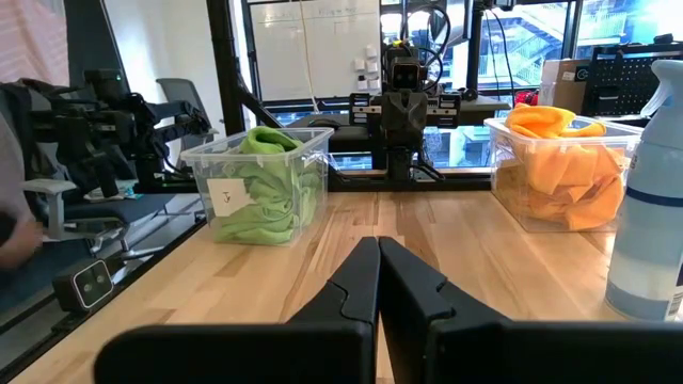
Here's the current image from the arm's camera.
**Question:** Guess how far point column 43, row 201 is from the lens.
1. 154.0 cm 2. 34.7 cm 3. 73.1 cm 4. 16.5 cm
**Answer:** 1.

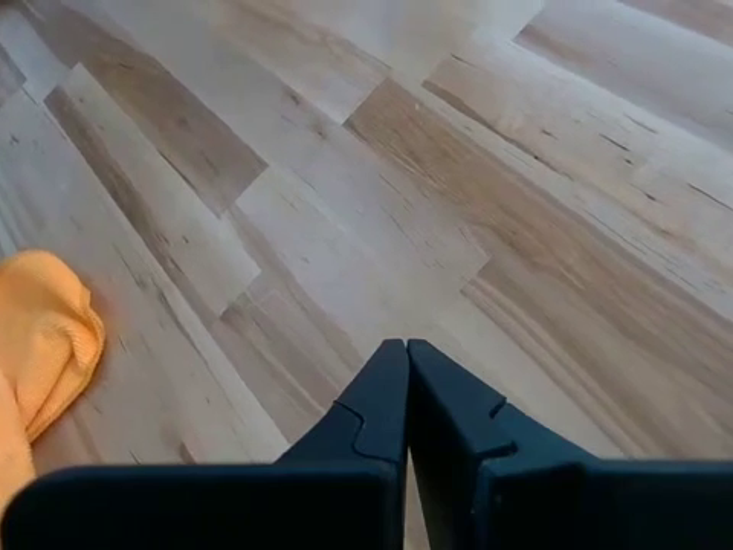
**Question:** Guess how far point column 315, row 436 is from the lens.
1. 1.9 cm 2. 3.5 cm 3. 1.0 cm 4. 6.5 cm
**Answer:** 4.

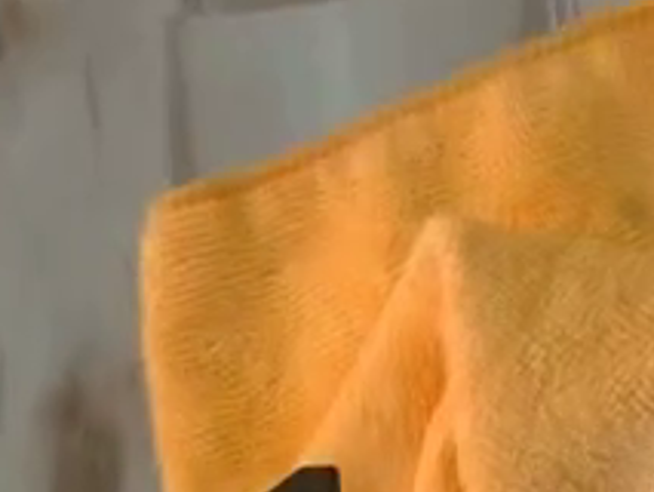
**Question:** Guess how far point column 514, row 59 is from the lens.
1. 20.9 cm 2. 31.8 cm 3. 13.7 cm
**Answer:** 1.

